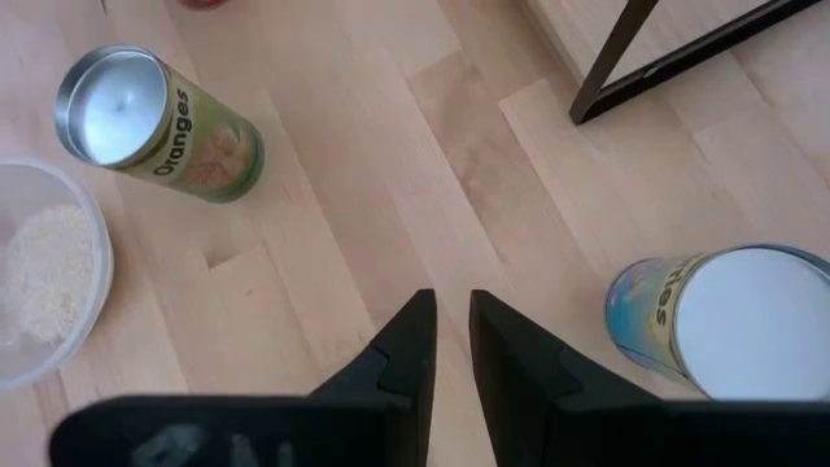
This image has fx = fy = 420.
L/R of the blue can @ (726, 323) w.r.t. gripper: Right.
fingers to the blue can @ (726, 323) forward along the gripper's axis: 4.2 centimetres.
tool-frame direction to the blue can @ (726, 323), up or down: Down.
